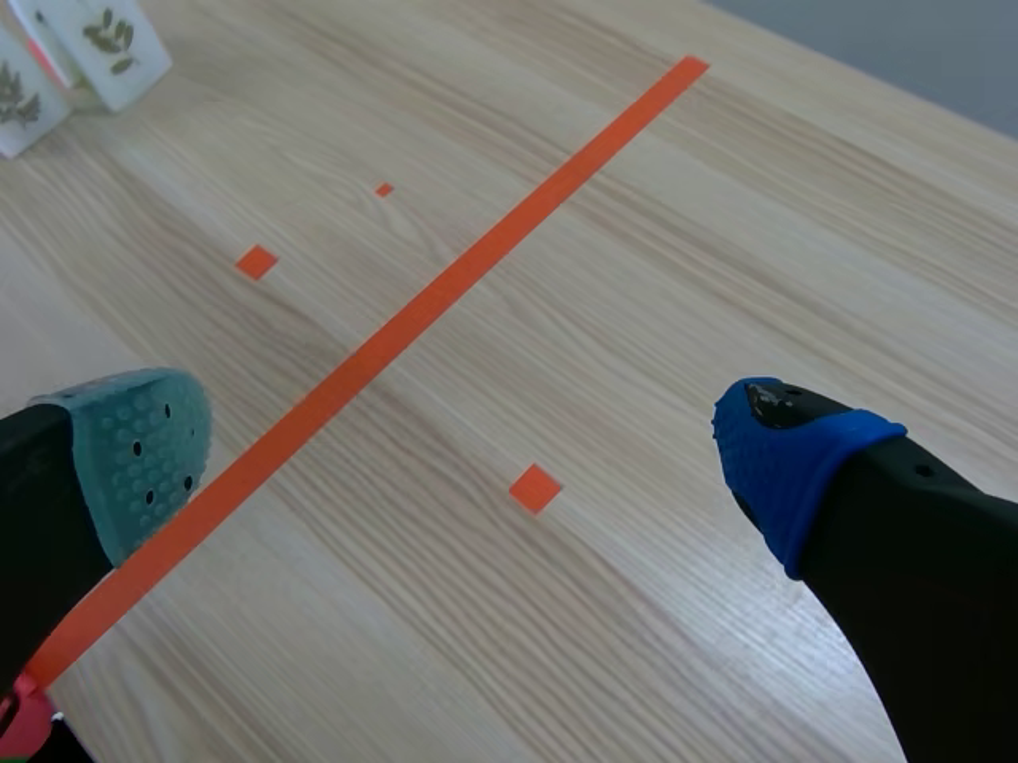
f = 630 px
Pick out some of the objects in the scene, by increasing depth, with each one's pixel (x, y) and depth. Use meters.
- red plastic object: [535, 488], 0.304 m
- white box with leaves: [120, 53], 0.411 m

